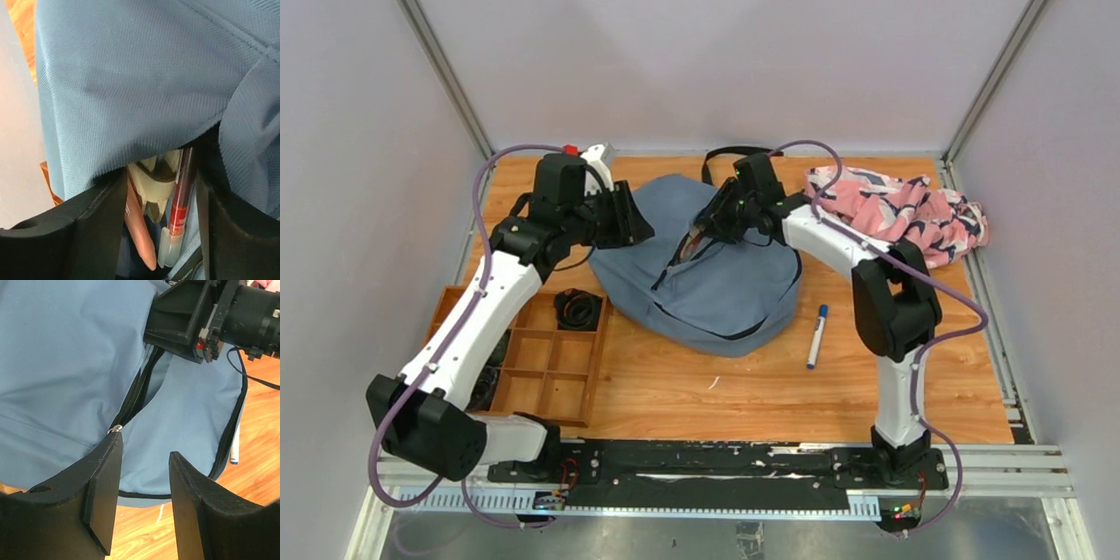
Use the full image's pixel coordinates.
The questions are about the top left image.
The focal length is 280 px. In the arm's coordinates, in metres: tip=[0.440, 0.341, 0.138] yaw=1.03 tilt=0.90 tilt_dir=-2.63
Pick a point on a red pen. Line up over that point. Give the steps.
Red pen: at (179, 197)
Going straight down, the gripper lands at: (170, 169)
Offset right in the image ≈ 0.008 m
Offset up in the image ≈ -0.015 m
Image right, in the arm's axes = (cos(yaw), sin(yaw)) = (cos(1.03), sin(1.03)) = (0.515, 0.857)
Image up, in the arm's axes = (-sin(yaw), cos(yaw)) = (-0.857, 0.515)
Move = offset right × image right + offset up × image up = 0.008 × (0.515, 0.857) + (-0.015) × (-0.857, 0.515) = (0.017, -0.001) m
Target = tip + move = (0.440, 0.341) + (0.017, -0.001) = (0.457, 0.340) m
Length of the move = √(0.017² + (-0.001)²) = 0.017 m
Lined up before the move (within 0.02 m)? 0.017 < 0.02, so yes
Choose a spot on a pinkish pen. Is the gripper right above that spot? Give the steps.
Pinkish pen: at (139, 234)
Going straight down, the gripper lands at: (170, 169)
Offset right in the image ≈ -0.009 m
Offset up in the image ≈ -0.043 m
Image right, in the arm's axes = (cos(yaw), sin(yaw)) = (cos(1.03), sin(1.03)) = (0.515, 0.857)
Image up, in the arm's axes = (-sin(yaw), cos(yaw)) = (-0.857, 0.515)
Move = offset right × image right + offset up × image up = -0.009 × (0.515, 0.857) + (-0.043) × (-0.857, 0.515) = (0.032, -0.030) m
Target = tip + move = (0.440, 0.341) + (0.032, -0.030) = (0.472, 0.311) m
Length of the move = √(0.032² + (-0.030)²) = 0.044 m
Lined up (within 0.02 m)? 0.044 ≥ 0.02, so no
